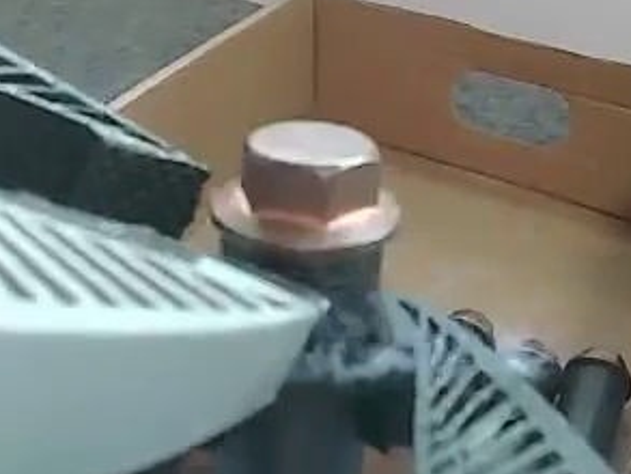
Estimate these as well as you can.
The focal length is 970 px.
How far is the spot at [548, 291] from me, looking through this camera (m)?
It's about 0.34 m away.
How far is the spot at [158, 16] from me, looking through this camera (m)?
It's about 0.53 m away.
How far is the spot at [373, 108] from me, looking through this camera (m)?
It's about 0.41 m away.
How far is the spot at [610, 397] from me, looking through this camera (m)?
It's about 0.28 m away.
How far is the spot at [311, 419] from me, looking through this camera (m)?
It's about 0.11 m away.
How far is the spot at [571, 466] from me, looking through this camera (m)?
It's about 0.09 m away.
